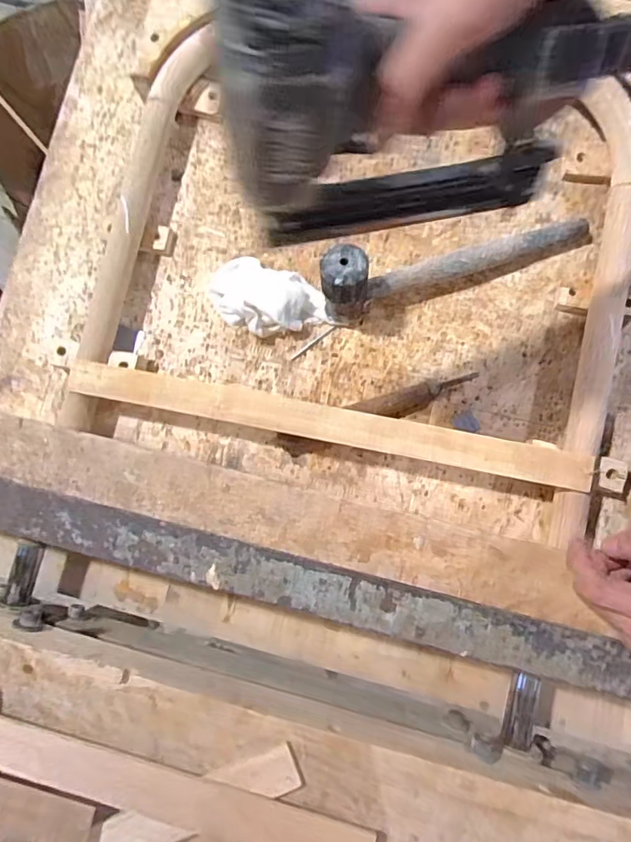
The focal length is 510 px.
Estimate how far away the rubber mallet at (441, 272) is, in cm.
52.7
